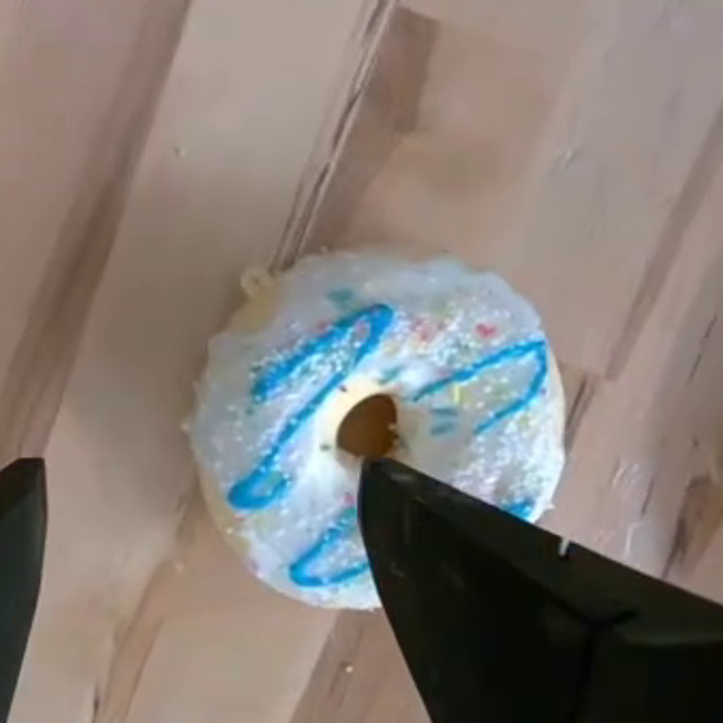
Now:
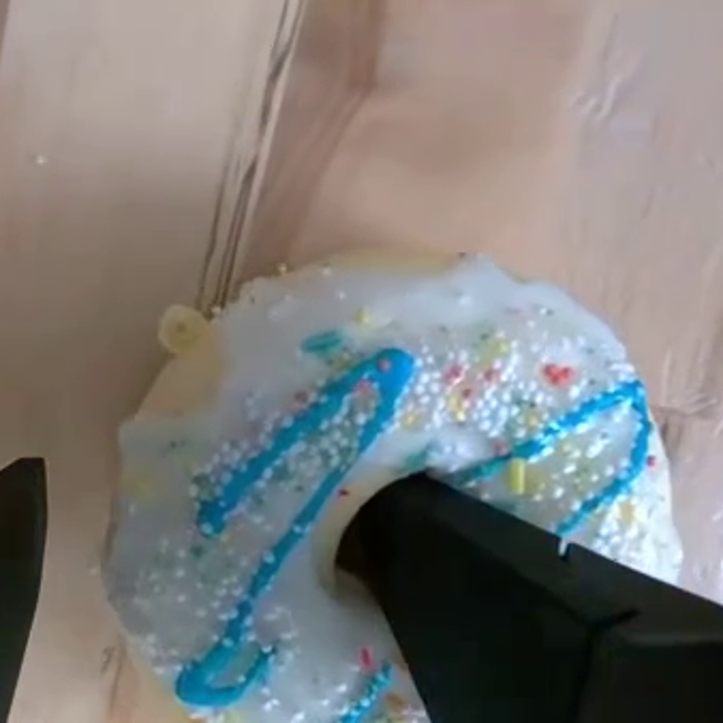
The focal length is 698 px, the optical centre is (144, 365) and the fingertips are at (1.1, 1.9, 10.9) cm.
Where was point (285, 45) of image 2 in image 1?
[358, 90]
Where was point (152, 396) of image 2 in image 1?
[232, 324]
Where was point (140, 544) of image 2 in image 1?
[217, 405]
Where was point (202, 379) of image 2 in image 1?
[264, 313]
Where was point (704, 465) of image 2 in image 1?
[606, 409]
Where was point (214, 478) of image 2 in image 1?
[265, 369]
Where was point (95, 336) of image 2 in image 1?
[192, 280]
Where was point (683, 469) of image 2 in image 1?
[592, 412]
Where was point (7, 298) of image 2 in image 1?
[144, 245]
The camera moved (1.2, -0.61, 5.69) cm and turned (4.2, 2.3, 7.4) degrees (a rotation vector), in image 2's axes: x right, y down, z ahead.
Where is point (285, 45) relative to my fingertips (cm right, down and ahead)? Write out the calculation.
In image 1: (358, 90)
Lens distortion: small
Without the rotation = (358, 90) rotated by (-4.2, -2.3, -7.4) degrees = (290, 128)
Parallax in y = 128 - 45 = 83 px
Pixels from centre = 128 - 365 = -237 px
Depth = (focal length · move down - pixels from centre · move ahead) / parallax = (698 · (-0.61) - (-237) · 5.69) / 83 = (-425.78 - (-1348.53)) / 83 = 922.75 / 83 = 11.1 cm
Right of the camera = (x - centre x) · depth / focal length = (285 - 144) · 11.1 / 698 = 2.2 cm
Down from the camera = (y - centre y) · depth / focal length = (45 - 365) · 11.1 / 698 = -5.1 cm
Offset = (right, down, depth) - fingertips = (2.2, -5.1, 11.1) - (1.1, 1.9, 10.9) = (1.1, -7.0, 0.2) cm
Between the fingers? no
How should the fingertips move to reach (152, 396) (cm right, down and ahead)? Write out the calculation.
In image 1: (232, 324)
Lens distortion: small
Without the rotation = (232, 324) rotated by (-4.2, -2.3, -7.4) degrees = (201, 366)
Parallax in x = 201 - 152 = 49 px
Pixels from centre = 201 - 144 = 57 px
Depth = (focal length · move right - pixels from centre · move ahead) / parallax = (698 · 1.2 - 57 · 5.69) / 49 = (837.6 - 324.33) / 49 = 513.27 / 49 = 10.5 cm
Right of the camera = (x - centre x) · depth / focal length = (152 - 144) · 10.5 / 698 = 0.1 cm
Down from the camera = (y - centre y) · depth / focal length = (396 - 365) · 10.5 / 698 = 0.5 cm
Offset = (right, down, depth) - fingertips = (0.1, 0.5, 10.5) - (1.1, 1.9, 10.9) = (-1.0, -1.4, -0.4) cm
Between the fingers? maybe
